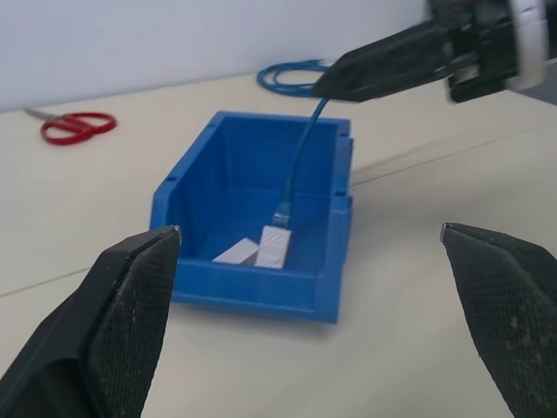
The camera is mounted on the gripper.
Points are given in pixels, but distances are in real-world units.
So how far is the spot at pixel column 537, row 377 from the spot at pixel column 265, row 62? -> approximately 27.6 inches
Let me know the depth of the spot at pixel column 360, row 82. -> approximately 8.2 inches
How much farther from the camera is the spot at pixel column 544, row 50 than the spot at pixel column 149, row 290? -> approximately 4.1 inches
Measure the straight-line distance from the spot at pixel column 149, row 290 to the spot at pixel column 136, row 353. -> approximately 0.5 inches
Please report the distance between the lens and the spot at pixel column 265, row 62. -> approximately 27.5 inches
Where along the depth axis is the spot at pixel column 537, row 377, counting from the camera? -> approximately 2.6 inches
